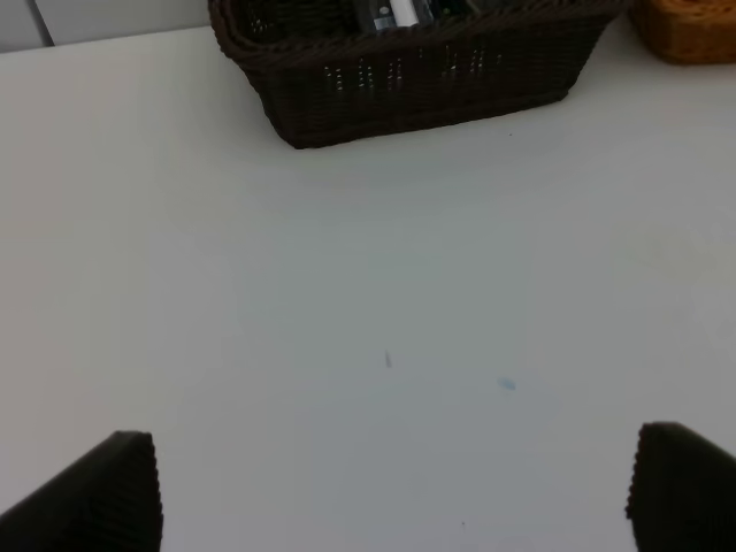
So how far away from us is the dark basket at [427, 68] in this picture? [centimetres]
It's 49.2 centimetres away.
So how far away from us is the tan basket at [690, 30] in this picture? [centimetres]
It's 54.8 centimetres away.
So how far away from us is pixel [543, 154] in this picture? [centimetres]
It's 53.5 centimetres away.
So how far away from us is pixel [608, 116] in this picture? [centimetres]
It's 56.0 centimetres away.
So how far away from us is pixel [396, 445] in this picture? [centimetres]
It's 39.2 centimetres away.
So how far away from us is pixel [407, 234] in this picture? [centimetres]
It's 48.8 centimetres away.
